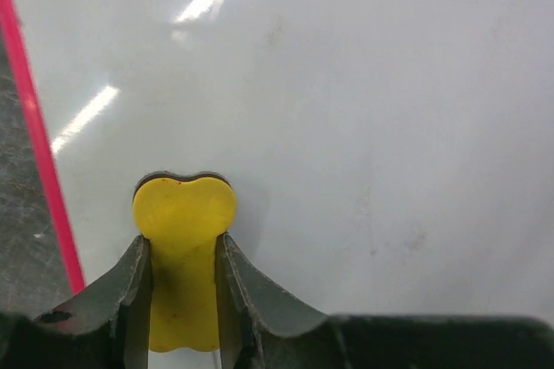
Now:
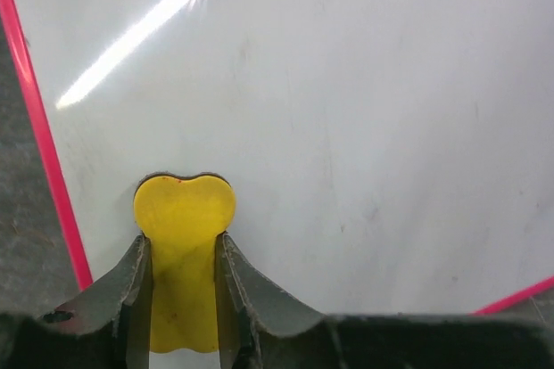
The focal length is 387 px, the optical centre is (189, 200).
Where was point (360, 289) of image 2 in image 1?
hidden
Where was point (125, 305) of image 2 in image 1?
on the gripper
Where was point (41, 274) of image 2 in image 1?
hidden
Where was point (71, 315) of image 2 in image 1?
on the gripper
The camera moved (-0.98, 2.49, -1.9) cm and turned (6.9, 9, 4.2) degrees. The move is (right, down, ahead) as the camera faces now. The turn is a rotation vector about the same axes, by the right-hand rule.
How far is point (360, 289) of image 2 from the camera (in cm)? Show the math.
In image 1: hidden, so can't triangulate
Depth ≈ 20.9 cm
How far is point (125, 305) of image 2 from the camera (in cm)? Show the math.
In image 1: it moves with the camera, so can't triangulate
Depth ≈ 8.1 cm
